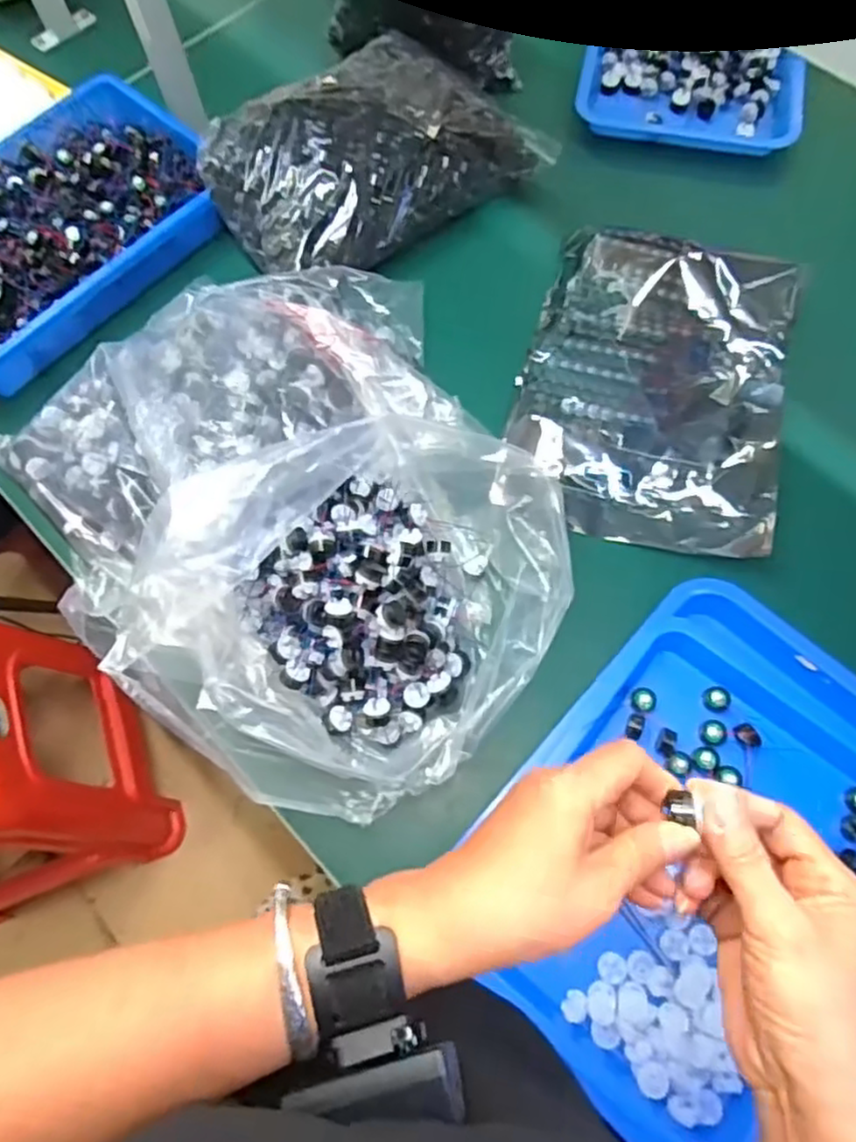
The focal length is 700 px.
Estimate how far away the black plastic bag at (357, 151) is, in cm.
75.6
